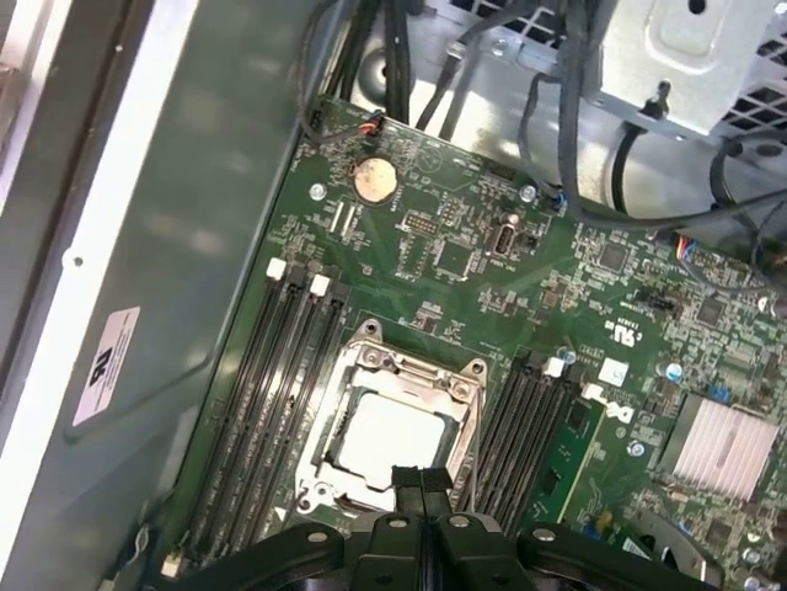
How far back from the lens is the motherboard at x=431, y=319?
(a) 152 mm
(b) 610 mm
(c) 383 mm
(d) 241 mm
(d)
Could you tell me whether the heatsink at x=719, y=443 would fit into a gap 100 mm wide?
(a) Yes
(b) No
(a)
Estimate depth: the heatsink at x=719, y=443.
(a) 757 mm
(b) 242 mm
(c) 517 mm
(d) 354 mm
(b)
